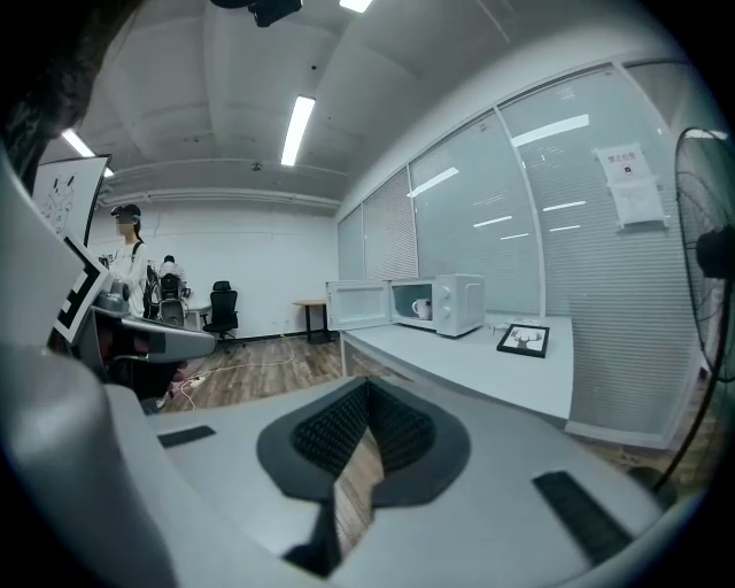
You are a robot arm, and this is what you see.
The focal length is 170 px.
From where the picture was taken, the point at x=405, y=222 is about 1825 mm away.
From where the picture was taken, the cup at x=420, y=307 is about 847 mm away.
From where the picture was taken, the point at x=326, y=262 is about 3543 mm away.
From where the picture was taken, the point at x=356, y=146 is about 2557 mm away.
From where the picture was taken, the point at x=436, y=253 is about 1505 mm away.
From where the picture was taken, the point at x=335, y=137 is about 2307 mm away.
